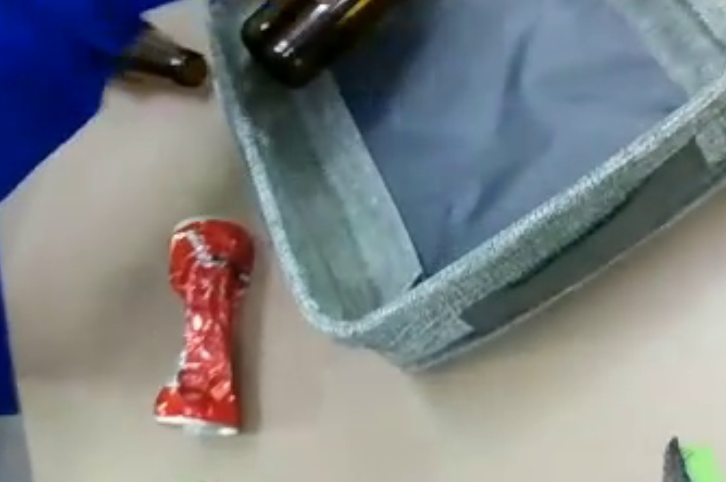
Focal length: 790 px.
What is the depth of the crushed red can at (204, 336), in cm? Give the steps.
Real size ≈ 12.4 cm
Opposite edges: (196, 430), (214, 220)
Size in the image = sqrt((214 - 196)^2 + (430 - 220)^2) = 211 px
Depth = focal length * real size / size in the image = 790 * 12.4 / 211 = 46.4 cm
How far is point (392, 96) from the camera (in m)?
0.44
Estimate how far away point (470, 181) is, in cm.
39.5
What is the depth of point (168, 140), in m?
0.55
